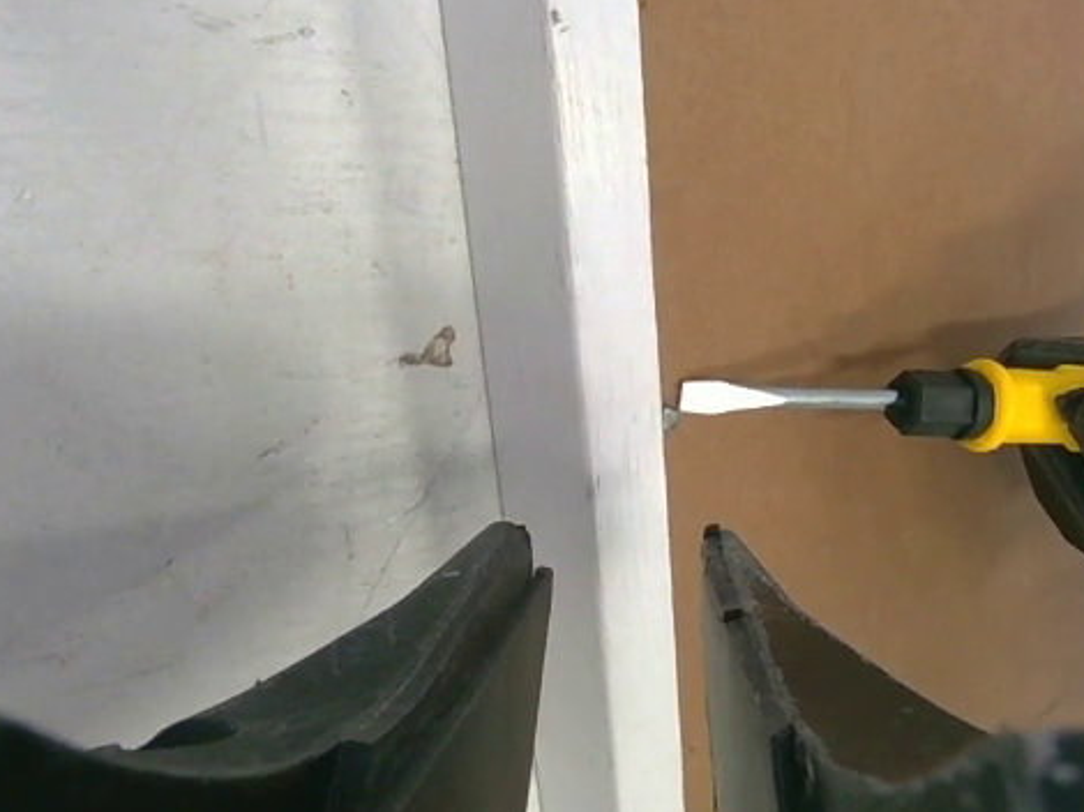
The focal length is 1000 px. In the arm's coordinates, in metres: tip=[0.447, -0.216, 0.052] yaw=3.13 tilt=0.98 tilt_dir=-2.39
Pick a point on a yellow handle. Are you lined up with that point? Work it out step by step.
Yellow handle: at (1032, 425)
Where the gripper would land if lowered vertically: (456, 486)
Offset right in the image ≈ 0.104 m
Offset up in the image ≈ 0.001 m
Image right, in the arm's axes = (cos(yaw), sin(yaw)) = (cos(3.13), sin(3.13)) = (-1.000, 0.012)
Image up, in the arm's axes = (-sin(yaw), cos(yaw)) = (-0.012, -1.000)
Move = offset right × image right + offset up × image up = 0.104 × (-1.000, 0.012) + 0.001 × (-0.012, -1.000) = (-0.104, 0.000) m
Goal = tip + move = (0.447, -0.216) + (-0.104, 0.000) = (0.343, -0.216) m
Distance to move = √((-0.104)² + 0.000²) = 0.104 m
Lined up (within 0.02 m)? 0.104 ≥ 0.02, so no
